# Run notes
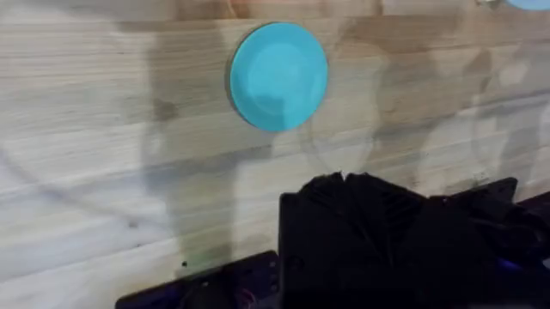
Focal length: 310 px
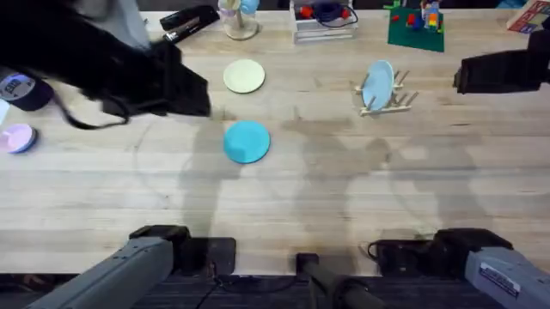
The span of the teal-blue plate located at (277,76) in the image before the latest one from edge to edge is 11.8 centimetres.
